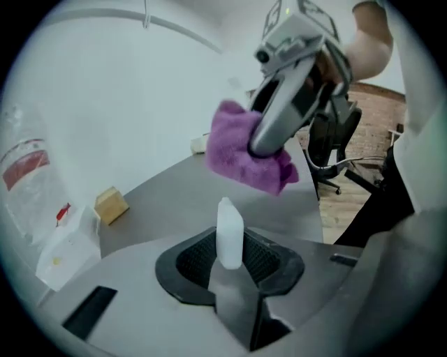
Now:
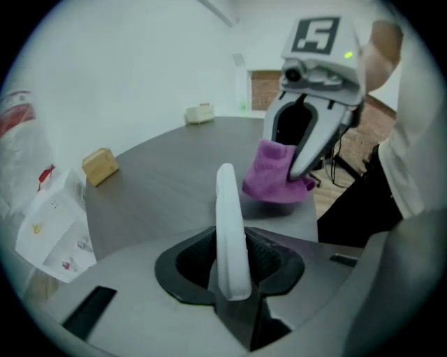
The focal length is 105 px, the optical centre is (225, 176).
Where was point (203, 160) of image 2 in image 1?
[203, 199]
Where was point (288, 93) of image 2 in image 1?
moved
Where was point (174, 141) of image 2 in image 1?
[179, 175]
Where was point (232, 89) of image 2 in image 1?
hidden
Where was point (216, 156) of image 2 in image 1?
[216, 194]
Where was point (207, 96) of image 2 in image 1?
[209, 123]
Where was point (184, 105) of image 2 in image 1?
[188, 136]
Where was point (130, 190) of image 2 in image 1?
[136, 234]
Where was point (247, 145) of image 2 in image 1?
hidden
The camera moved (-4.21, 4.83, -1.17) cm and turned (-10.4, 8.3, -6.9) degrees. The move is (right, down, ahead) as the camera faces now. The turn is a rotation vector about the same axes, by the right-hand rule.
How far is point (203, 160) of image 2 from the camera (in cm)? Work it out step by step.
In image 1: (203, 199)
Lens distortion: small
Corrected for the turn = (203, 199) rotated by (10.4, -8.3, 6.9) degrees = (186, 176)
Shift in x = 186 − 203 = -17 px
Pixels from centre = 186 − 225 = -39 px
Depth = (focal length × move right − pixels from centre × move ahead) ÷ shift = (105 × (-4.21) − (-39) × (-1.17)) ÷ (-17) = (-442.05 − 45.63) ÷ (-17) = -487.68 ÷ (-17) = 28.7 cm
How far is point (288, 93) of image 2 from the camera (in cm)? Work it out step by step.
In image 1: it moved, so can't triangulate
Depth ≈ 10.5 cm
